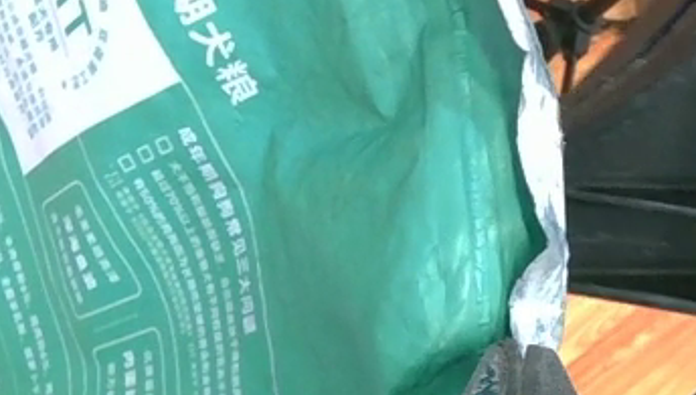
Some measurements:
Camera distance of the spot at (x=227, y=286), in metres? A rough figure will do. 0.19 metres.
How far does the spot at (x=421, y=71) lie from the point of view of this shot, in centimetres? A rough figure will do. 16 centimetres.
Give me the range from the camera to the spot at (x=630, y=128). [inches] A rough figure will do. 7 inches.
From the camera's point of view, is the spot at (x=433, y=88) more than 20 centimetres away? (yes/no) No.
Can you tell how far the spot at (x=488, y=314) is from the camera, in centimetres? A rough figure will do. 14 centimetres.
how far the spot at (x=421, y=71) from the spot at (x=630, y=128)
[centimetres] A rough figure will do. 5 centimetres.
